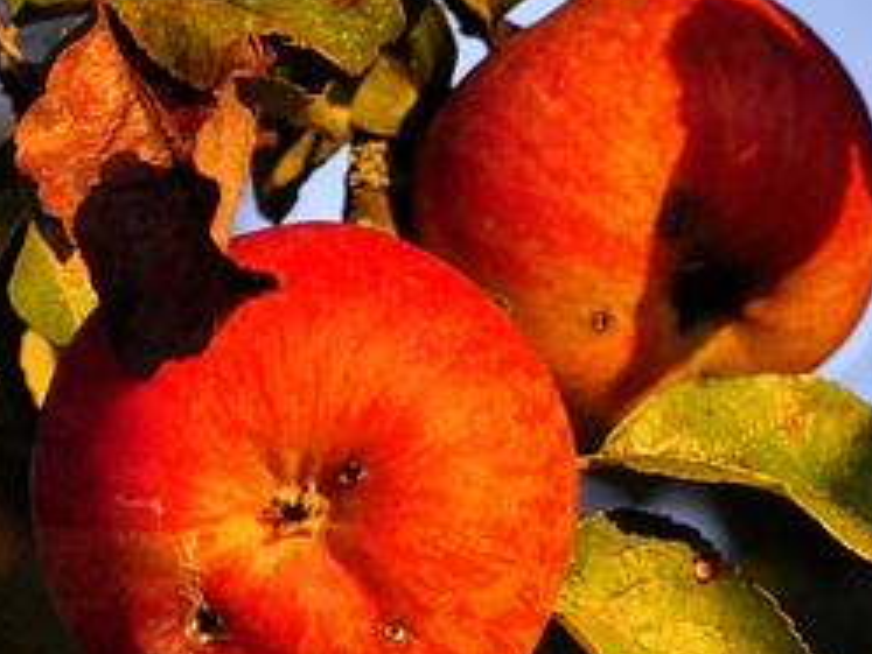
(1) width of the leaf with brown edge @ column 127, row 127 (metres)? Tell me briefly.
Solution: Just about 0.03 m.
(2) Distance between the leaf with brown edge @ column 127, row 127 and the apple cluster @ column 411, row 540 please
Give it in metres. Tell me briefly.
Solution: Roughly 0.07 m.
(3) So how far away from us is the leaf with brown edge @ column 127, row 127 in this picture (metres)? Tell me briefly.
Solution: Roughly 0.60 m.
